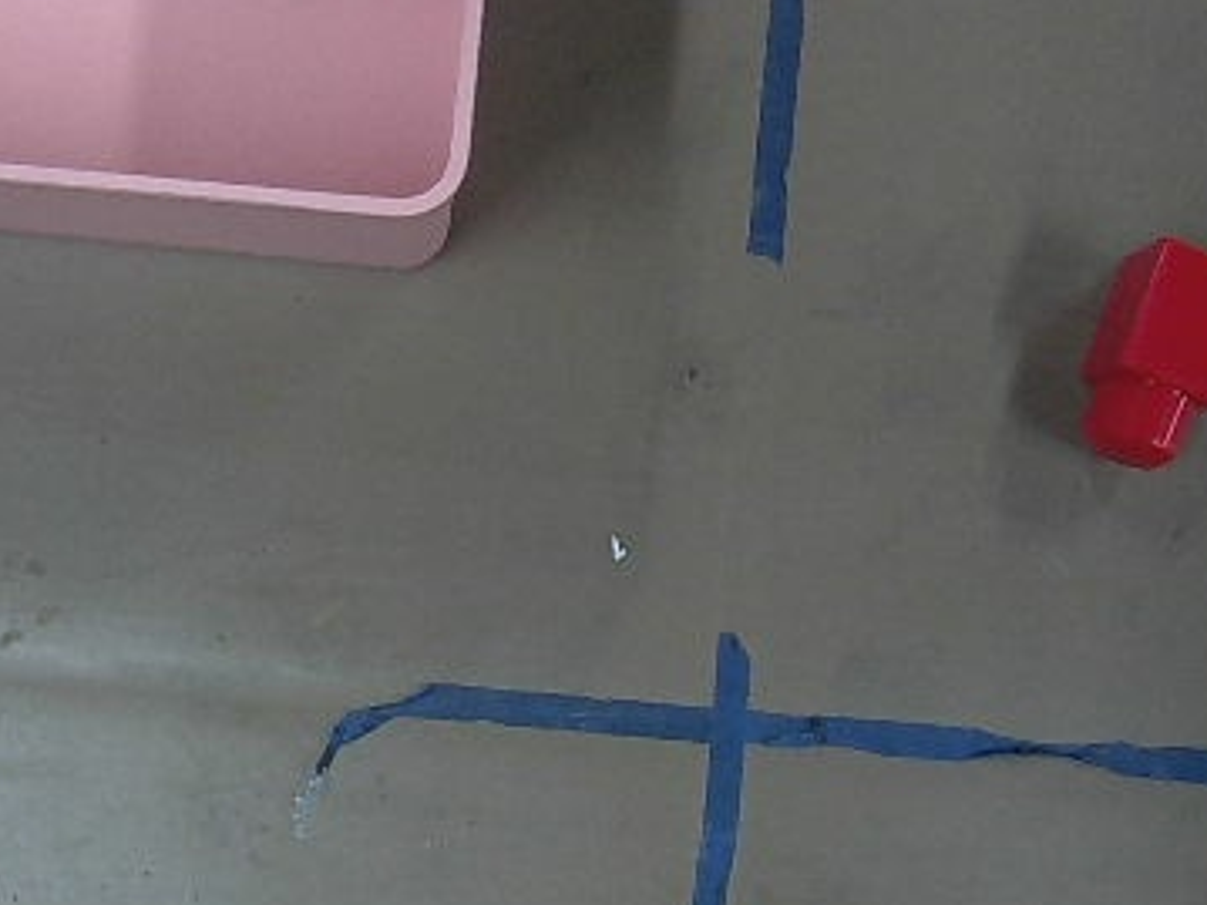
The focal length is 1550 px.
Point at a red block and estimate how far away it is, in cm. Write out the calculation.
Position in the image: (1181, 317)
Edges: (1128, 461), (1205, 253)
Apparent size = sqrt((1205 - 1128)^2 + (461 - 253)^2) = 222 px
Real size: about 5.9 cm
Distance from the camera = focal length * real size / apparent size = 1550 * 5.9 / 222 = 41.2 cm
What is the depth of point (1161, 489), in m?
0.449
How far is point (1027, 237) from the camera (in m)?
0.450
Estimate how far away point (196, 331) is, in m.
0.447
